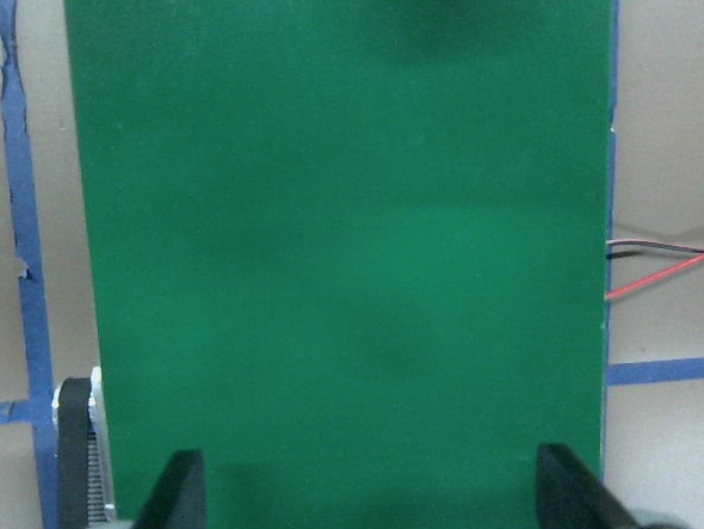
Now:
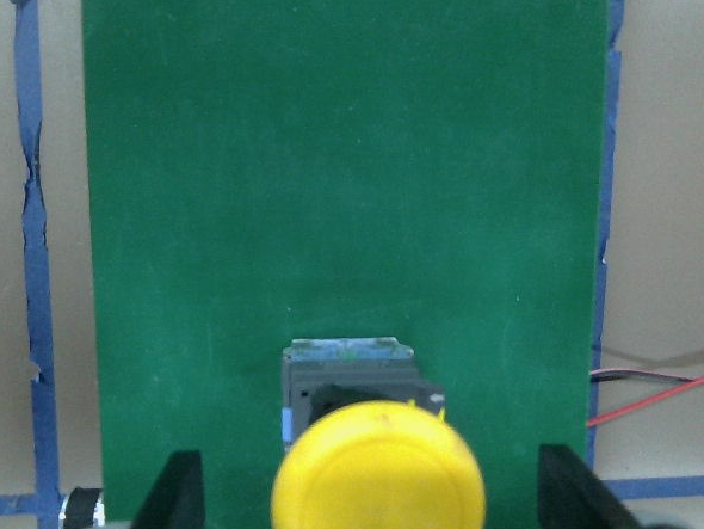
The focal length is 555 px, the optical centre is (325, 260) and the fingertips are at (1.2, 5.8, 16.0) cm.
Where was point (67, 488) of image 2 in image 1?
[59, 382]
